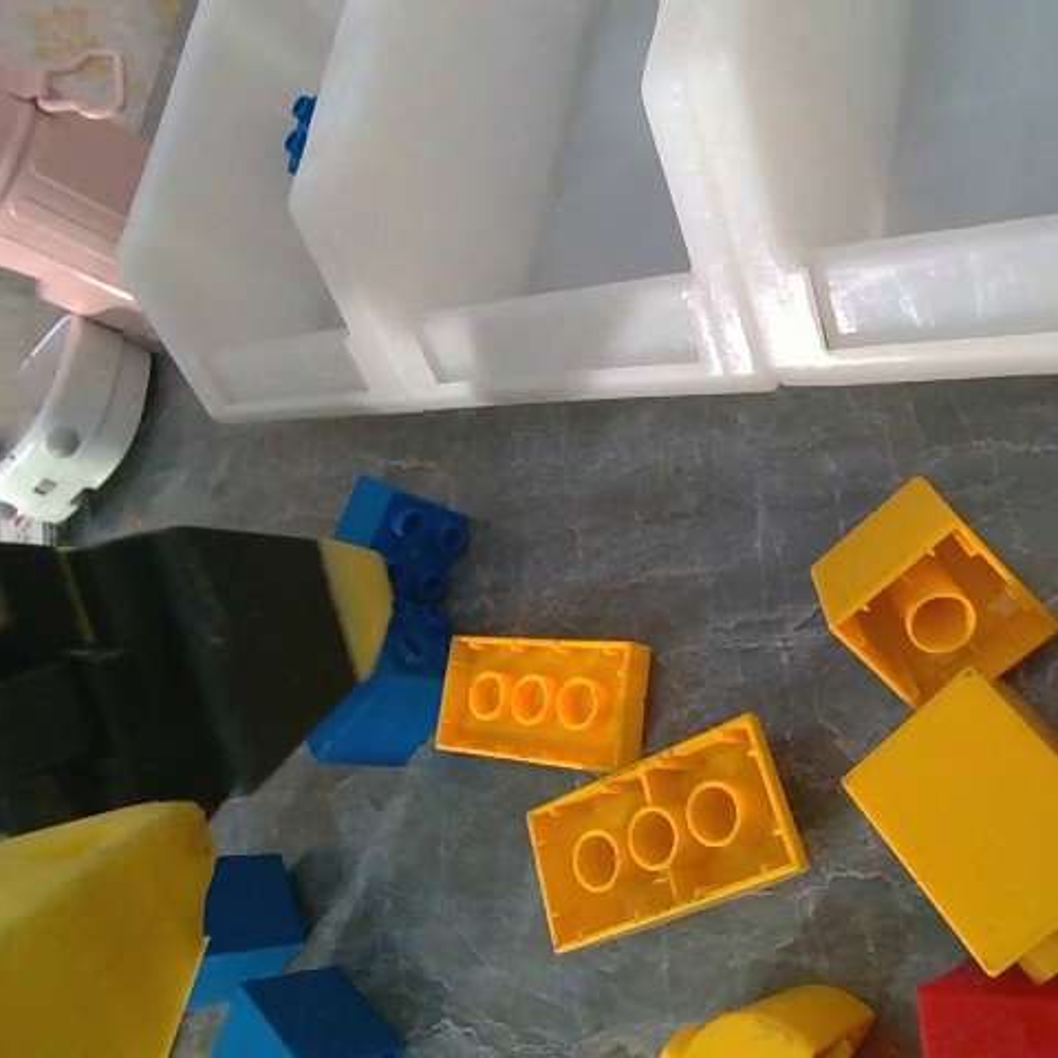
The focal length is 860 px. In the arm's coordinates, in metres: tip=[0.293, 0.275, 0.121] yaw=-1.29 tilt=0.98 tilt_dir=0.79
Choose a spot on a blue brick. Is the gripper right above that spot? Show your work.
Blue brick: pixel (294, 1015)
Spot straight below the gripper: (892, 842)
Error right in the image ≈ -0.174 m
Error up in the image ≈ -0.044 m
Image right, in the arm's axes = (cos(yaw), sin(yaw)) = (cos(-1.29), sin(-1.29)) = (0.277, -0.961)
Image up, in the arm's axes = (-sin(yaw), cos(yaw)) = (0.961, 0.277)
Move = error right * image right + error up * image up = -0.174 * (0.277, -0.961) + (-0.044) * (0.961, 0.277) = (-0.090, 0.155) m
Target = tip + move = (0.293, 0.275) + (-0.090, 0.155) = (0.203, 0.430) m
Distance to move = sqrt((-0.090)^2 + 0.155^2) = 0.179 m
Lined up (within 0.02 m)? 0.179 >= 0.02, so no
